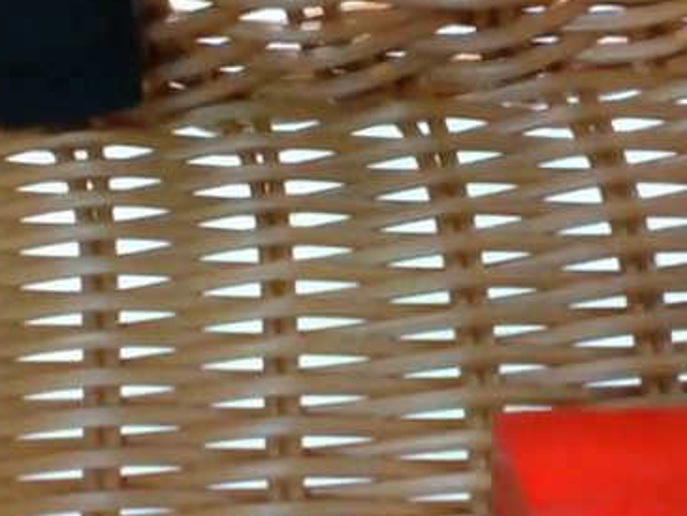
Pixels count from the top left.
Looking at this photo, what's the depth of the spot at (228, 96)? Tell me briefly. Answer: The estimated depth of the spot at (228, 96) from the camera is 16.6 centimetres.
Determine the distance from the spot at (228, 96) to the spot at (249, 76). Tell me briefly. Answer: A string stretched from the spot at (228, 96) to the spot at (249, 76) would measure 0.4 centimetres.
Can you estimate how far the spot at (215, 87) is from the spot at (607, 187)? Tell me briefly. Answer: The spot at (607, 187) and the spot at (215, 87) are 5.7 centimetres apart.
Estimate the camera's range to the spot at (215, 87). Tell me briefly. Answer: From where the picture was taken, the spot at (215, 87) is about 16.5 centimetres away.
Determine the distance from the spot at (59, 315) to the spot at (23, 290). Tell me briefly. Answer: The straight-line distance between the spot at (59, 315) and the spot at (23, 290) is 0.6 centimetres.
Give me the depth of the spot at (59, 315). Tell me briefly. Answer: Seen from the camera, the spot at (59, 315) lies at a depth of 15.7 centimetres.
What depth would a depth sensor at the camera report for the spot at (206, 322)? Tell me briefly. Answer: The distance from the camera to the spot at (206, 322) is 15.8 centimetres.
